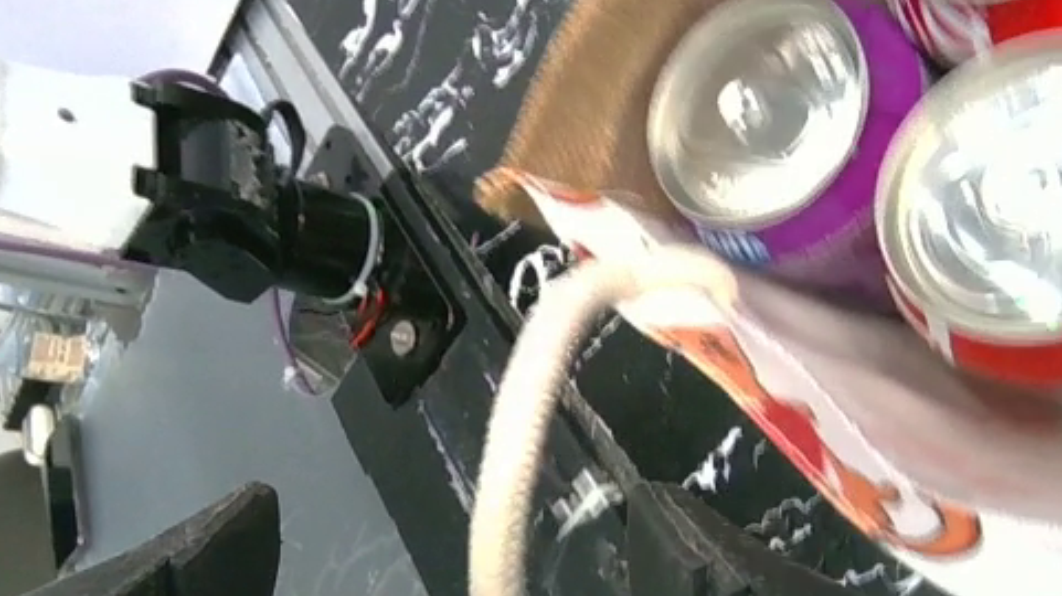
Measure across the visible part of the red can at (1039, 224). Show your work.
Actual size ~ 6.3 cm
Opposite edges: (1039, 34), (1039, 385)
Size in pixels = 385 - 34 = 351 px
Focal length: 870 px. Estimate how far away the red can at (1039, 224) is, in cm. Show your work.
Distance from the camera = focal length * actual size / size in pixels = 870 * 6.3 / 351 = 15.6 cm
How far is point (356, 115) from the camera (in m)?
0.55
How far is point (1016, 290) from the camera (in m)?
0.15
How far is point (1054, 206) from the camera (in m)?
0.15
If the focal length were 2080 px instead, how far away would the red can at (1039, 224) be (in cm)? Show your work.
Distance from the camera = focal length * actual size / size in pixels = 2080 * 6.3 / 351 = 37.3 cm
